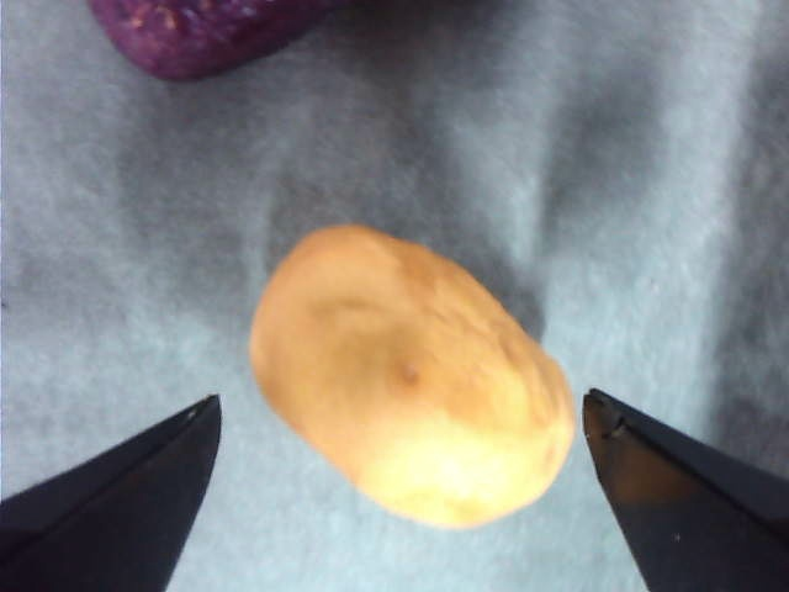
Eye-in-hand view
In the wrist cam view, is the purple eggplant @ (x=199, y=30) up or down from where the gripper points, and by how much (cm)? Round it. Reply in plain English.
Moving 8 cm up aligns it.
Should the jaws be shifted right to match up with the purple eggplant @ (x=199, y=30)?
No.
Does the hand have to go higher or lower in its camera image to point at the potato @ (x=413, y=376)? Reply in plain English.
Direction: up.
